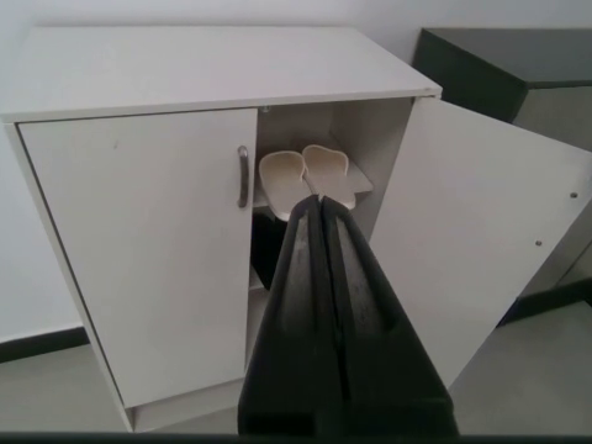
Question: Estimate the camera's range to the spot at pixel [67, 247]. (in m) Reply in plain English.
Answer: Somewhere near 0.387 metres.

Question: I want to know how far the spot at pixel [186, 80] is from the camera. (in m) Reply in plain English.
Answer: Close to 0.371 metres.

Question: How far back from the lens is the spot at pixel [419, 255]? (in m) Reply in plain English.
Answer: Maybe 0.553 metres.

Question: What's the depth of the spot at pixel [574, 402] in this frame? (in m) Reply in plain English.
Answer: Maybe 0.882 metres.

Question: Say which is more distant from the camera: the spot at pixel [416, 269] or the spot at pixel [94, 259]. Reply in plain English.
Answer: Probably the spot at pixel [416, 269].

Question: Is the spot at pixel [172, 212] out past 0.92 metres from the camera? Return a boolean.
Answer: False

